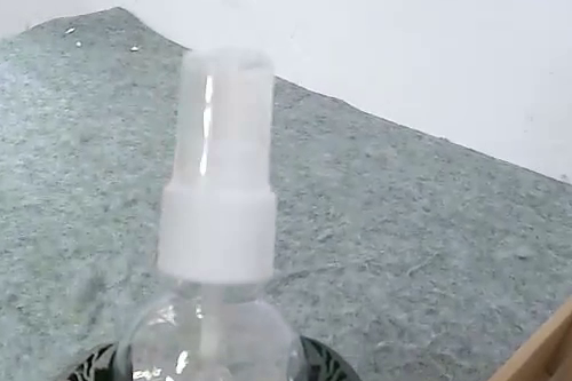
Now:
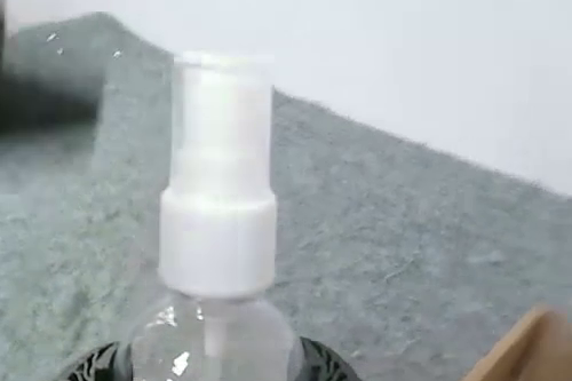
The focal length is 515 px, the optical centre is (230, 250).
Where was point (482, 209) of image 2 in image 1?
[507, 205]
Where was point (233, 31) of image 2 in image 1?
[253, 26]
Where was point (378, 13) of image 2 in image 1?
[401, 6]
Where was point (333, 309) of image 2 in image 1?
[355, 300]
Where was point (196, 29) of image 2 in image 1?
[214, 25]
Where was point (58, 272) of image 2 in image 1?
[72, 258]
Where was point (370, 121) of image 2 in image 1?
[390, 117]
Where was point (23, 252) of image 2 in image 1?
[39, 237]
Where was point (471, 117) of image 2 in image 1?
[496, 112]
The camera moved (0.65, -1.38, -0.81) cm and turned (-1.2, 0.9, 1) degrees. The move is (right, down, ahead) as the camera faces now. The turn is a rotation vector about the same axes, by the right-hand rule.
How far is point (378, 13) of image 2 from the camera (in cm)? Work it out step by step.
Match in image 1: (401, 6)
Lens distortion: small
Corrected for the turn = (401, 6) rotated by (1.2, -0.9, -1) degrees = (389, -9)
Disparity in y = -9 − 13 = -22 px
Pixels from centre = -9 − 250 = -259 px
Depth = (focal length × move down − pixels from centre × move ahead) / disparity = (515 × (-1.38) − (-259) × (-0.81)) / (-22) = (-710.7 − 209.79) / (-22) = -920.49 / (-22) = 41.8 cm
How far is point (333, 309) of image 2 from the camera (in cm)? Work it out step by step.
Match in image 1: (355, 300)
Lens distortion: small
Corrected for the turn = (355, 300) rotated by (1.2, -0.9, -1) degrees = (347, 287)
Disparity in y = 287 − 309 = -22 px
Pixels from centre = 287 − 250 = 37 px
Depth = (focal length × move down − pixels from centre × move ahead) / disparity = (515 × (-1.38) − 37 × (-0.81)) / (-22) = (-710.7 − (-29.97)) / (-22) = -680.73 / (-22) = 30.9 cm
